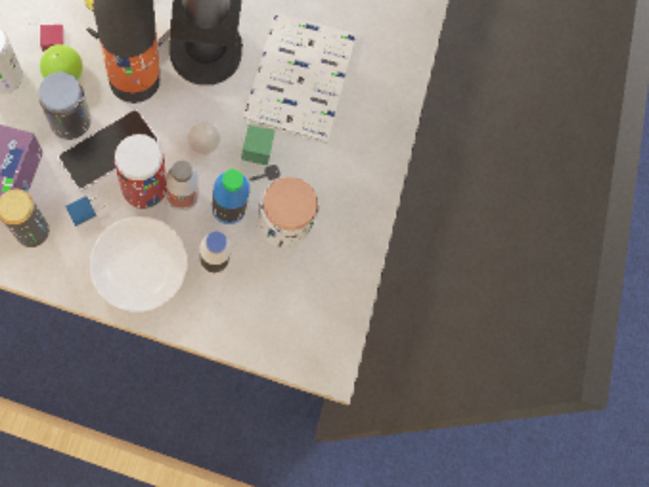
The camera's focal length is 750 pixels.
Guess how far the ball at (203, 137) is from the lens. 1.173 m
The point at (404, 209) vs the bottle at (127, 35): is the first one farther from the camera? Yes
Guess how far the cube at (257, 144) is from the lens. 1.194 m
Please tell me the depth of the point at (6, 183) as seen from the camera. 1.073 m
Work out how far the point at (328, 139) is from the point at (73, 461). 1.095 m
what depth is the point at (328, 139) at 1.255 m
